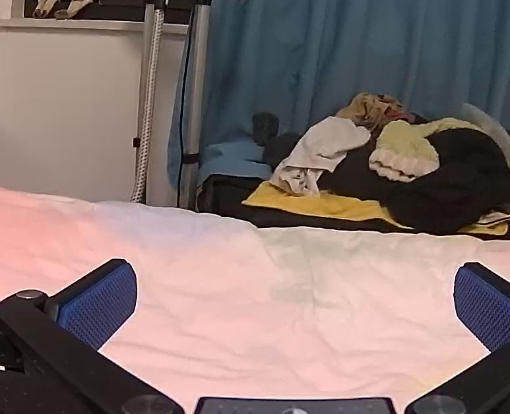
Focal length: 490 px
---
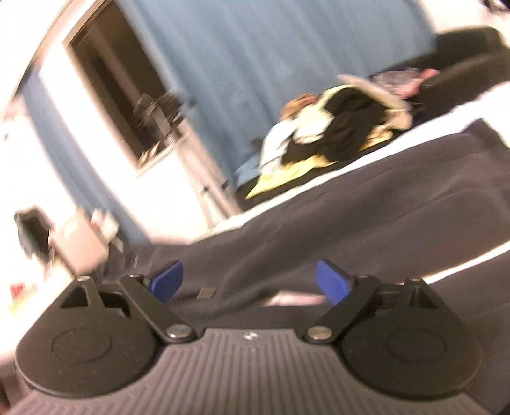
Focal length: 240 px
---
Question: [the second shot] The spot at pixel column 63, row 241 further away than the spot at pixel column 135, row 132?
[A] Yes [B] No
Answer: [B] No

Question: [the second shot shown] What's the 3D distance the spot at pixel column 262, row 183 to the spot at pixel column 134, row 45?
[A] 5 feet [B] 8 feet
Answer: [A] 5 feet

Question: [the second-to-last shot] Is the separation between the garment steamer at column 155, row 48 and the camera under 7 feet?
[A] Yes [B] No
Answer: [A] Yes

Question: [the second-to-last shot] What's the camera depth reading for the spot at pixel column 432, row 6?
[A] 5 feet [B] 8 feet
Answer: [A] 5 feet

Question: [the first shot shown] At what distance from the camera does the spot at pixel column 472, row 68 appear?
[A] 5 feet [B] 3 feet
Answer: [A] 5 feet

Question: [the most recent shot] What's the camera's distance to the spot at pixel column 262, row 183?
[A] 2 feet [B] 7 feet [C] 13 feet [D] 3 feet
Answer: [D] 3 feet

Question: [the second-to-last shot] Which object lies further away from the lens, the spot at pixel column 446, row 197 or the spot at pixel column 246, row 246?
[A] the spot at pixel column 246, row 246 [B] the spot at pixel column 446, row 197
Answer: [B] the spot at pixel column 446, row 197

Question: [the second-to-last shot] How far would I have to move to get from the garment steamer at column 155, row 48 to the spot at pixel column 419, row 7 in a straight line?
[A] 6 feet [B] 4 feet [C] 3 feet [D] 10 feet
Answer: [C] 3 feet

